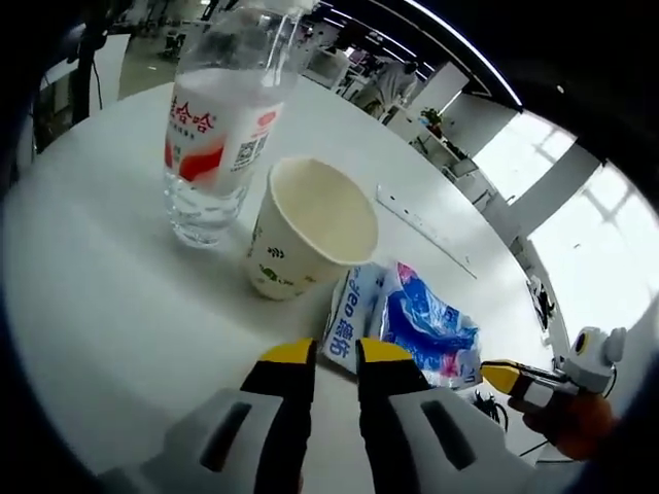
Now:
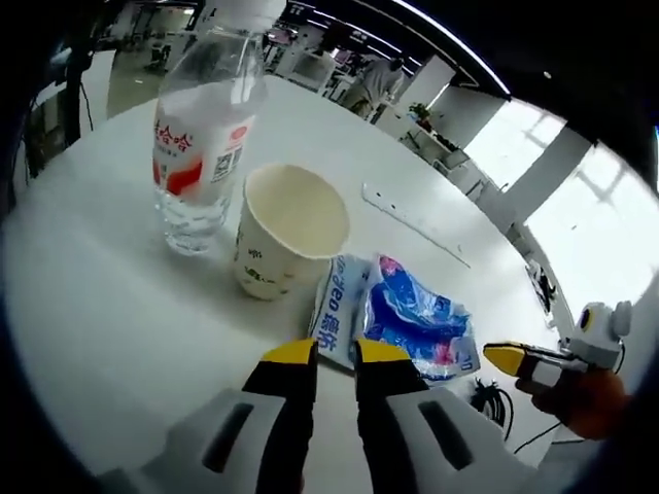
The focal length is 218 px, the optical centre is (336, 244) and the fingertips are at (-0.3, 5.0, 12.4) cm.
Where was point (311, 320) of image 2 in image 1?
[326, 325]
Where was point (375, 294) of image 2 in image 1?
[392, 302]
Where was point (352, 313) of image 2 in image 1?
[365, 319]
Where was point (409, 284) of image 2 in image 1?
[423, 293]
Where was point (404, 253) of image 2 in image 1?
[415, 260]
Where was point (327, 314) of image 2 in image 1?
[342, 319]
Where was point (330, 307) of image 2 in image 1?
[345, 312]
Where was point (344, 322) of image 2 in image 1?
[358, 329]
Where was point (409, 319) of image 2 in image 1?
[422, 329]
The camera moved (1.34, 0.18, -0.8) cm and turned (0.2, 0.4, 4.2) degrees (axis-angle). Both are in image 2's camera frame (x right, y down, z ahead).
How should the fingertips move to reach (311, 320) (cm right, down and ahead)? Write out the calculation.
Same point in image 1: (326, 325)
Lens distortion: too large to triangulate
Estimated depth ≈ 16.0 cm
Right of the camera ≈ -1.9 cm
Down from the camera ≈ 5.8 cm
Offset = (right, down, depth) − fingertips = (-1.9, 5.8, 16.0) − (-0.3, 5.0, 12.4) = (-1.6, 0.8, 3.6) cm
Would closing now pinch that exact spot? no
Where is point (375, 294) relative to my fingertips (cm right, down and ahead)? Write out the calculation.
Same point in image 1: (392, 302)
Lens distortion: small
Corrected for the turn = (392, 302) rotated by (-0.2, -0.4, -4.2) degrees = (395, 299)
Parallax in x = 395 − 375 = 20 px
Pixels from centre = 395 − 336 = 59 px
Depth = (focal length × move right − pixels from centre × move ahead) ÷ parallax = (218 × 1.34 − 59 × (-0.8)) ÷ 20 = (292.12 − (-47.2)) ÷ 20 = 339.32 ÷ 20 = 17.0 cm
Right of the camera = (x − centre x) × depth ÷ focal length = (375 − 336) × 17.0 ÷ 218 = 3.0 cm
Down from the camera = (y − centre y) × depth ÷ focal length = (294 − 244) × 17.0 ÷ 218 = 3.9 cm
Offset = (right, down, depth) − fingertips = (3.0, 3.9, 17.0) − (-0.3, 5.0, 12.4) = (3.3, -1.1, 4.6) cm
Would closing now pinch that exact spot? no
